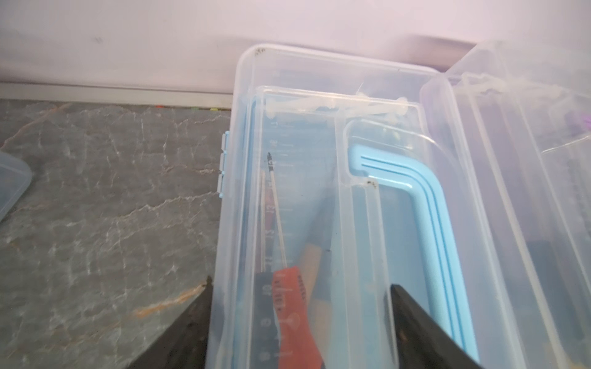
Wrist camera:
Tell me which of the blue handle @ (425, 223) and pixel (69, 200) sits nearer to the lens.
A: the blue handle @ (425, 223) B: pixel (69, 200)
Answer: A: the blue handle @ (425, 223)
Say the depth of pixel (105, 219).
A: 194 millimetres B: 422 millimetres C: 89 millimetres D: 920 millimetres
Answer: A: 194 millimetres
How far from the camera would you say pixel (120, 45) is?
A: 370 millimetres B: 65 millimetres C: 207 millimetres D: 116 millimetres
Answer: C: 207 millimetres
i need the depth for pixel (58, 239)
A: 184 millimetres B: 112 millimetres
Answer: A: 184 millimetres
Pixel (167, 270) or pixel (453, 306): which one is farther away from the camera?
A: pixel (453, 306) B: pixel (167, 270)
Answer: B: pixel (167, 270)
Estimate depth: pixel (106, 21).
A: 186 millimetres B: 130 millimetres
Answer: A: 186 millimetres
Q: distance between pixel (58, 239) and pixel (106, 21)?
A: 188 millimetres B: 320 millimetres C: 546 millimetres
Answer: A: 188 millimetres
